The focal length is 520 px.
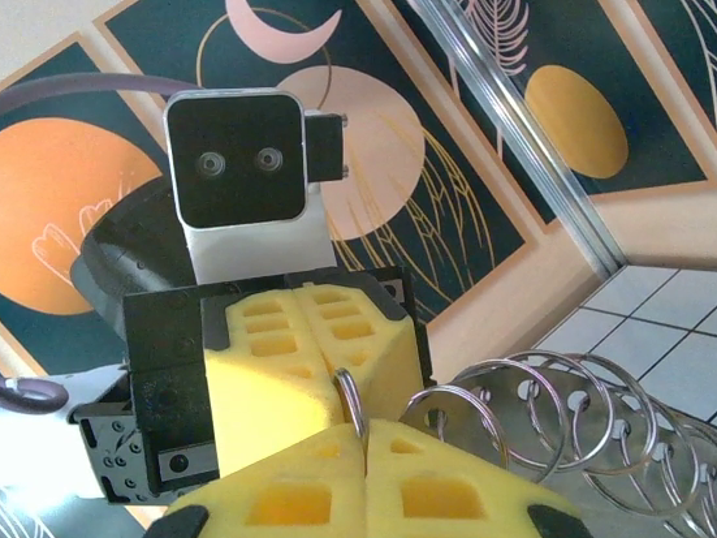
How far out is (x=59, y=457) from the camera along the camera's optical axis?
0.883ft

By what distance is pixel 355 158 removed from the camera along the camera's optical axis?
753 millimetres

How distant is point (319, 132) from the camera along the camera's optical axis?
6.78 inches

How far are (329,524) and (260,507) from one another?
0.044 feet

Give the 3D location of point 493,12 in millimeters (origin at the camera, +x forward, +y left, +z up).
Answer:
(681, -181, 344)

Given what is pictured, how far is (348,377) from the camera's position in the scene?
10.0 cm

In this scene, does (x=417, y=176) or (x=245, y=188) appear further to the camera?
(x=417, y=176)

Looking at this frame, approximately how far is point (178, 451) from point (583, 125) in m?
0.680

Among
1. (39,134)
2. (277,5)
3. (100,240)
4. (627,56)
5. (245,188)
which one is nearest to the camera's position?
(245,188)

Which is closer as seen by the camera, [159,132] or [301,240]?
[301,240]

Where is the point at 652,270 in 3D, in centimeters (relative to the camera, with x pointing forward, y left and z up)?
(71.6, -41.1, -0.2)

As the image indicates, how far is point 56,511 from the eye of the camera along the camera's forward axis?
0.700 metres

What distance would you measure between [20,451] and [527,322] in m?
0.706

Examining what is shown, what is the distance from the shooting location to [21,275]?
2.205ft

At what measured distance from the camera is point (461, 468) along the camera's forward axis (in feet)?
0.239

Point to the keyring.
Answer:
(564, 438)

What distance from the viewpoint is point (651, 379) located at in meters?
0.545

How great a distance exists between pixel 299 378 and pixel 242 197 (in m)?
0.086
